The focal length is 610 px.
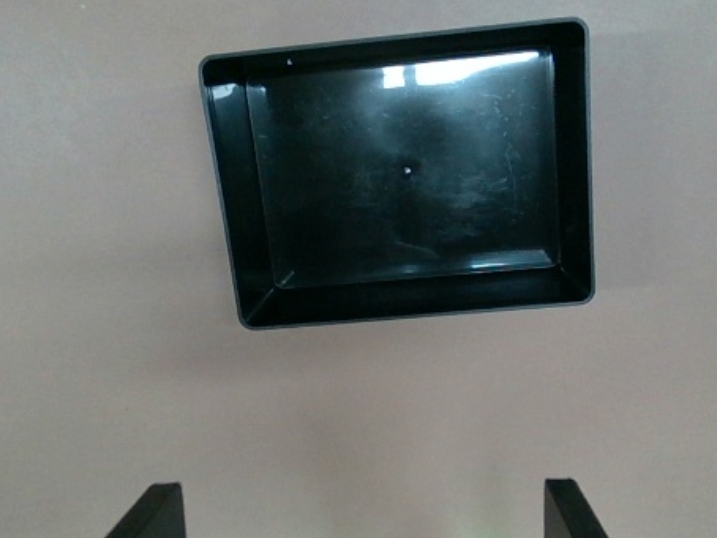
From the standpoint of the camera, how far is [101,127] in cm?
64.2

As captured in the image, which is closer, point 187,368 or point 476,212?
point 476,212

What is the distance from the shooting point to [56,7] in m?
0.617

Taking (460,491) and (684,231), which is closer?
(684,231)

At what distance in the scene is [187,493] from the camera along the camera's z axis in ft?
2.441

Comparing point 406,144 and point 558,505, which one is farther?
point 406,144

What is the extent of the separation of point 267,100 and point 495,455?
1.500 ft

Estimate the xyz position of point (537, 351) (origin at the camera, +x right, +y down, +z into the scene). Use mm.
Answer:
(194, 89, 647)

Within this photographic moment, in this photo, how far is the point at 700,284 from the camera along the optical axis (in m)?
0.607

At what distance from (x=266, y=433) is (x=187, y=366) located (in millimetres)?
117

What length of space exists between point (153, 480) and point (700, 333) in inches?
25.36

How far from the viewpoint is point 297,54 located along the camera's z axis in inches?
20.88

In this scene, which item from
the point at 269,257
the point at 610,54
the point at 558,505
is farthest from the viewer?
the point at 269,257

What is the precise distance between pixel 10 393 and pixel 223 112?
0.439 metres

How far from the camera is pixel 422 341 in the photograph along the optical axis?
2.168 ft

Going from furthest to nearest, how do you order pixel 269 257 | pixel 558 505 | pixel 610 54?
pixel 269 257 → pixel 610 54 → pixel 558 505

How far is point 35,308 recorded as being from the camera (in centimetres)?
70.4

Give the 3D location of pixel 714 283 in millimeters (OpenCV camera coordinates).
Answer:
(369, 15, 605)

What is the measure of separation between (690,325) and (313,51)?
0.470 metres

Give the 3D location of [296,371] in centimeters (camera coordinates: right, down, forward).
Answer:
(-6.8, 11.4, 68.7)

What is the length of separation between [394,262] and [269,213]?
13.9 centimetres

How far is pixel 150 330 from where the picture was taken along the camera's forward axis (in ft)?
2.280

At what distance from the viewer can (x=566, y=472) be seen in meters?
0.679
